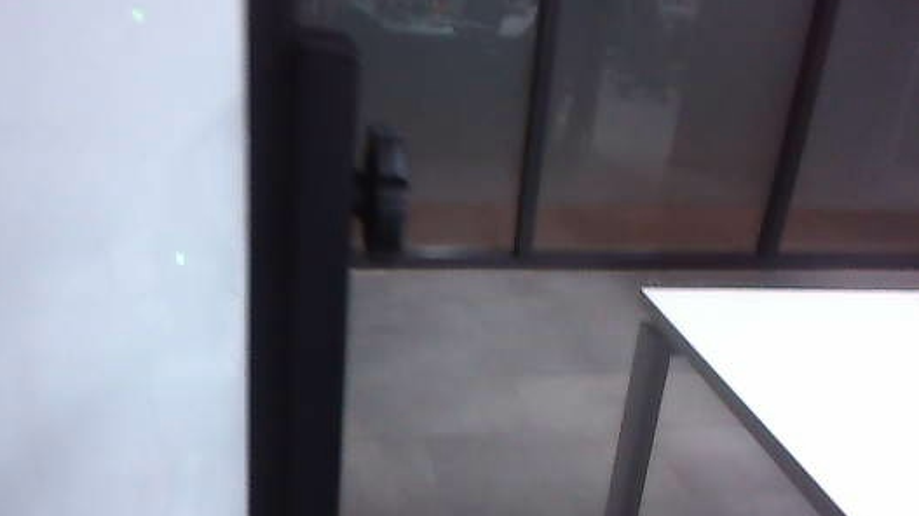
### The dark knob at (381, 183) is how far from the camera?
10.5 inches

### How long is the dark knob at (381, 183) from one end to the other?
1.7 inches

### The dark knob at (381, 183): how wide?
0.7 inches

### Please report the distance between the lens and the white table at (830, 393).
36.4 inches

